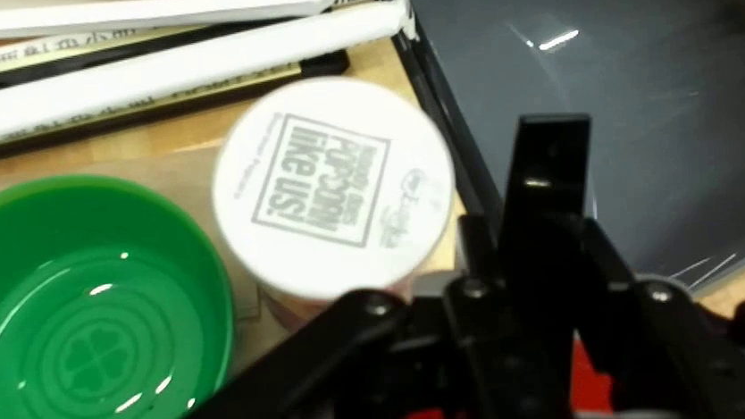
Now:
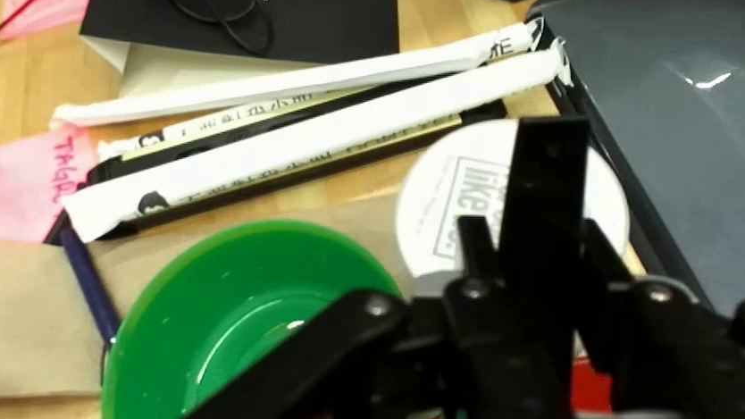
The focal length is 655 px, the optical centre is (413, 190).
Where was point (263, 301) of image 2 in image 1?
[66, 265]
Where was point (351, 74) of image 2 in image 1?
[182, 10]
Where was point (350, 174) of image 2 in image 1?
[178, 121]
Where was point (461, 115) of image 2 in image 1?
[300, 64]
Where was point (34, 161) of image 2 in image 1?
out of view
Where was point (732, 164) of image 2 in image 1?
hidden
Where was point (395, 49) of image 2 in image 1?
out of view
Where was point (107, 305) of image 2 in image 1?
out of view
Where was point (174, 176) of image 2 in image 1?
out of view
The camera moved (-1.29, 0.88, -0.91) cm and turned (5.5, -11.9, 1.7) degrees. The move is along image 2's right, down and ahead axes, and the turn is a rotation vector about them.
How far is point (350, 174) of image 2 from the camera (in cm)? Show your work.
In image 1: (178, 121)
Lens distortion: small
Corrected for the turn = (178, 121) rotated by (-5.5, 11.9, -1.7) degrees = (323, 191)
Disparity in x = 323 − 350 = -27 px
Pixels from centre = 323 − 413 = -90 px
Depth = (focal length × move right − pixels from centre × move ahead) / disparity = (655 × (-1.29) − (-90) × (-0.91)) / (-27) = (-844.95 − 81.9) / (-27) = -926.85 / (-27) = 34.3 cm
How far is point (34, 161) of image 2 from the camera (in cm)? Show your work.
In image 1: out of view, so can't triangulate
Estimated depth ≈ 37.0 cm
